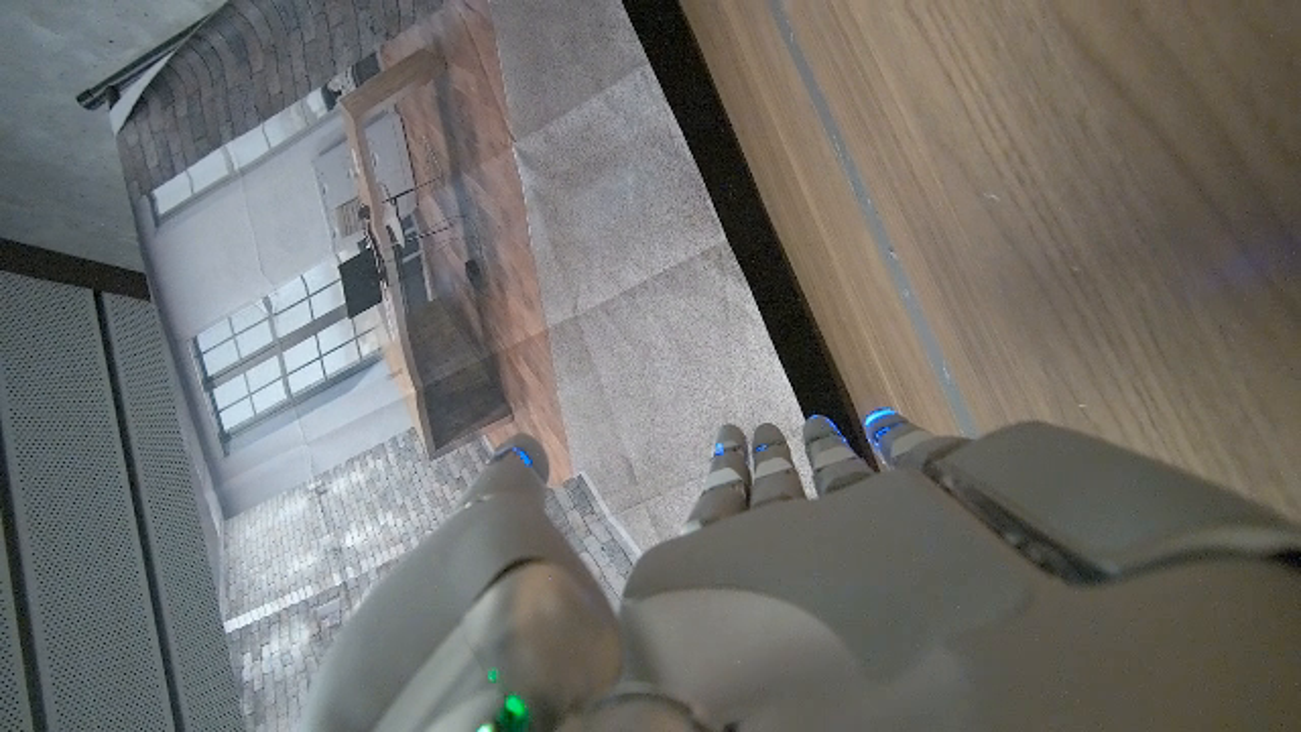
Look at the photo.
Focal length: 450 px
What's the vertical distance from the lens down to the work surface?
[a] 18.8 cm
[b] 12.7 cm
b

